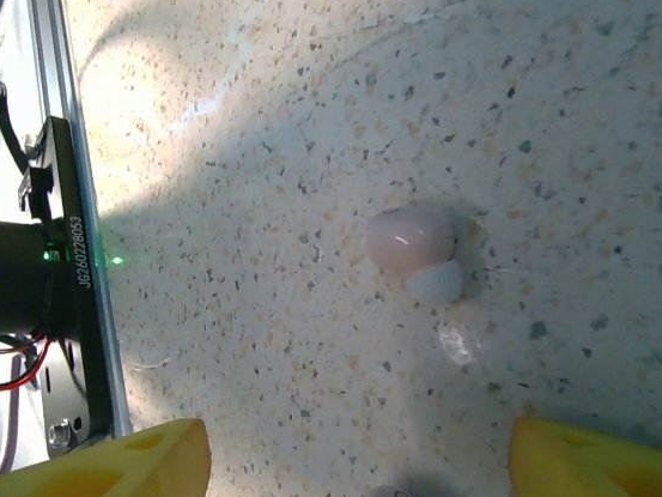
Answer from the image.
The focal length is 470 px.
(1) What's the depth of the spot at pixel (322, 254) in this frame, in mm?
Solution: 138
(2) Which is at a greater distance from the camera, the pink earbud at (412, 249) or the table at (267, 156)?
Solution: table
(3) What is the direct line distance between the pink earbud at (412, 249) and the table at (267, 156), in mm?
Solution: 77
